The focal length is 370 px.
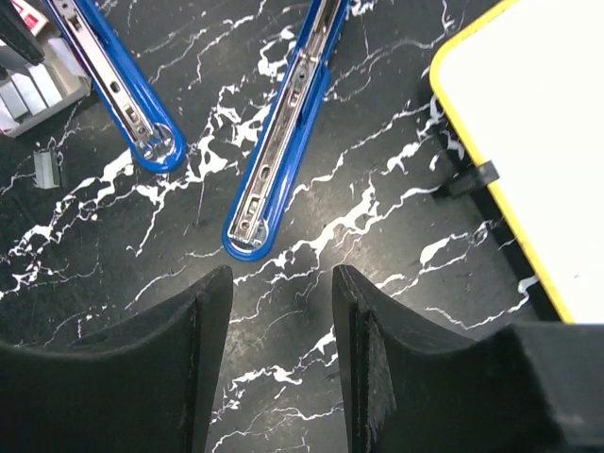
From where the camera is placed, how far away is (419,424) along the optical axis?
0.193 feet

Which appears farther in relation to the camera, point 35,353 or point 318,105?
point 318,105

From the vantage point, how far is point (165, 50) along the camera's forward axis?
0.921ft

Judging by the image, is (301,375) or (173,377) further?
(301,375)

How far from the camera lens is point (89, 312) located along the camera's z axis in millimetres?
269

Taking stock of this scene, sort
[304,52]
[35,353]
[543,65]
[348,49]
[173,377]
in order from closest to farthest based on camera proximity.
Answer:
1. [35,353]
2. [173,377]
3. [543,65]
4. [304,52]
5. [348,49]

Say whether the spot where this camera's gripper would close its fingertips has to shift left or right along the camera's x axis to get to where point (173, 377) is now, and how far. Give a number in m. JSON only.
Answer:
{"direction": "left", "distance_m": 0.019}

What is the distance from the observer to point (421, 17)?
0.915 feet

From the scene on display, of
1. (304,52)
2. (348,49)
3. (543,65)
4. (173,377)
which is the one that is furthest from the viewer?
(348,49)

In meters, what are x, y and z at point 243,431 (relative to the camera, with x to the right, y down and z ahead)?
(-0.042, 0.143, 0.261)

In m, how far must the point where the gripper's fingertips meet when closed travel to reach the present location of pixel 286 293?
0.121

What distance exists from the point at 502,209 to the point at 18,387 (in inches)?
10.13

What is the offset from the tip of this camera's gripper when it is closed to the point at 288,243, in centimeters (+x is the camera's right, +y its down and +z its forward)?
(-0.2, -0.7, 12.0)

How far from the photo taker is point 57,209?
0.274m

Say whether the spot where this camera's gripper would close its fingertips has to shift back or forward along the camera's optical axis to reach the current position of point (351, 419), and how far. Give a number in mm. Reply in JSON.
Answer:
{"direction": "back", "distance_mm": 44}

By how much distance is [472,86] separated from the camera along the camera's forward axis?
0.771 feet

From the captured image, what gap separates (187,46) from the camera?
0.281m

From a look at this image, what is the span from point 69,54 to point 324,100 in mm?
190

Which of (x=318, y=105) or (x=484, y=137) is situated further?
(x=318, y=105)

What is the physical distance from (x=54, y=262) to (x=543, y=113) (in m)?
0.345

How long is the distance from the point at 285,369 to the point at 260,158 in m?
0.148

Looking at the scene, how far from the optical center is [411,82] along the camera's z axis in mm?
275

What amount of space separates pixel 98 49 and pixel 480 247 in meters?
0.304

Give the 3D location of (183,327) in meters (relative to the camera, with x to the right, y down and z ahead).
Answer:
(-0.027, 0.022, 0.084)

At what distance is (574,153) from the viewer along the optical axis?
217mm

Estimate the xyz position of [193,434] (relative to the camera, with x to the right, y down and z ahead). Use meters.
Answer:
(-0.027, 0.051, 0.092)

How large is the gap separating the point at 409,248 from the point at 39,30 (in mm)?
312
